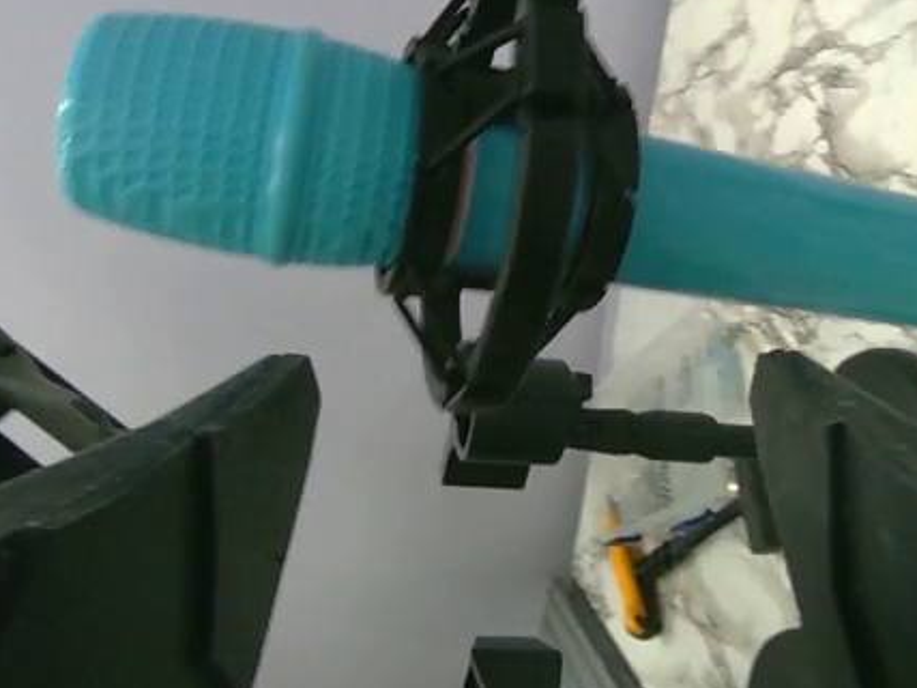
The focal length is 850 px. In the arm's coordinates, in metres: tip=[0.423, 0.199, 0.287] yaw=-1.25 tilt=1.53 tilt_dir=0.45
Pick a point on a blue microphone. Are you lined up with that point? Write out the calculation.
Blue microphone: pixel (258, 140)
Going straight down, the gripper lands at: (533, 369)
Gap right in the image ≈ 0.013 m, ignoring height (the point only appears left of the landing spot because of the viewpoint)
Gap up in the image ≈ 0.028 m
Image right, in the arm's axes = (cos(yaw), sin(yaw)) = (cos(-1.25), sin(-1.25)) = (0.315, -0.949)
Image up, in the arm's axes = (-sin(yaw), cos(yaw)) = (0.949, 0.315)
Move = gap right · image right + gap up · image up = 0.013 · (0.315, -0.949) + 0.028 · (0.949, 0.315) = (0.031, -0.004) m
New position = tip + move = (0.423, 0.199) + (0.031, -0.004) = (0.454, 0.195) m
Distance to move = √(0.031² + (-0.004)²) = 0.031 m
Lined up (within 0.02 m)? 0.031 ≥ 0.02, so no
